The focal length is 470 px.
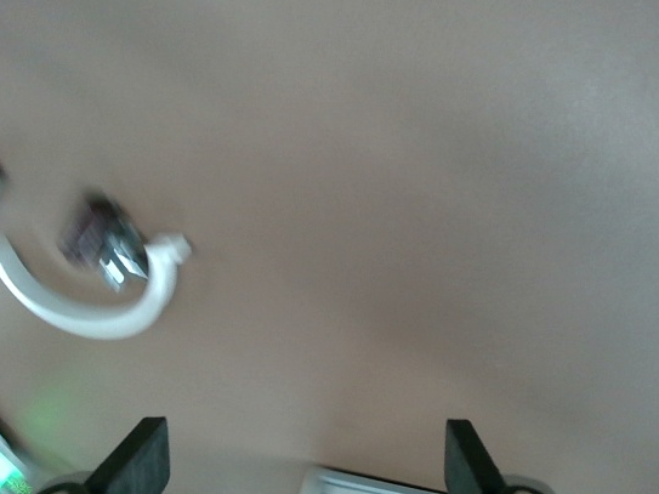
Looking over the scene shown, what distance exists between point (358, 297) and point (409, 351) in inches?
3.18

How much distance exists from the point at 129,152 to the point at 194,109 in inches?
2.73

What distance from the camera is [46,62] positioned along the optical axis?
0.358 m

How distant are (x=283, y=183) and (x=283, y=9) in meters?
0.127

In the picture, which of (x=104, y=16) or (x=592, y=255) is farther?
(x=592, y=255)

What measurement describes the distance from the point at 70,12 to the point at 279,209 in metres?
0.203

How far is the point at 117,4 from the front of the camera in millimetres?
335

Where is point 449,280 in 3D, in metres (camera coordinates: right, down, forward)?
(0.108, 0.031, 0.418)

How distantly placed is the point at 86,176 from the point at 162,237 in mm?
78

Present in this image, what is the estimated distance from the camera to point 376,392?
1.610 ft

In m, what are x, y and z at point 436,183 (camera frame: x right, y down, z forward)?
(0.085, -0.050, 0.377)

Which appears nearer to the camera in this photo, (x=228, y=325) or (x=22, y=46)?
(x=22, y=46)

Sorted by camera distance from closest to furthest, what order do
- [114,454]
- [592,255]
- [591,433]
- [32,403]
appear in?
[114,454]
[592,255]
[591,433]
[32,403]

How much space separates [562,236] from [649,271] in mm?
87

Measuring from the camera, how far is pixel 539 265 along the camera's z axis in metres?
0.403

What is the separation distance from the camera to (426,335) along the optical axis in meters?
0.450

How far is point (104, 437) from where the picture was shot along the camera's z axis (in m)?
0.564

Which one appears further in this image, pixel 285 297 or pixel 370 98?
pixel 285 297

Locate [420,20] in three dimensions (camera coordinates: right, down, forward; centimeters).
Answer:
(6.2, -15.4, 32.3)

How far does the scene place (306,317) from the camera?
0.451 metres

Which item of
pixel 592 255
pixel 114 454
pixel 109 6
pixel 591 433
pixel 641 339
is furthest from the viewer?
pixel 591 433

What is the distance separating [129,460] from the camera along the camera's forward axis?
0.119m

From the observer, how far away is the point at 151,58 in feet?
1.151
